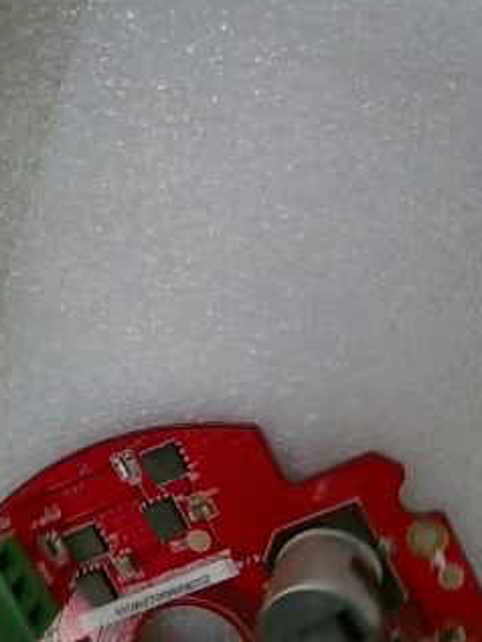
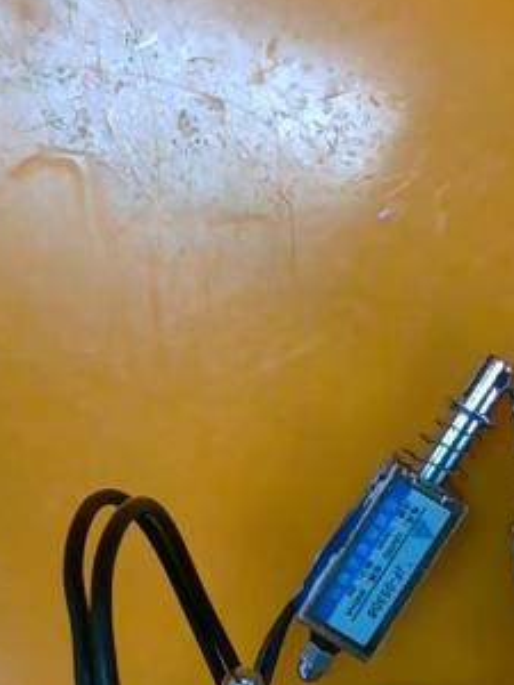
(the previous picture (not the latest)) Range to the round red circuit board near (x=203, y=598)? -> Approximately 4.8 inches.
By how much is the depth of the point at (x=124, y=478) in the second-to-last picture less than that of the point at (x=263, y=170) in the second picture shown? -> 1.4 inches.
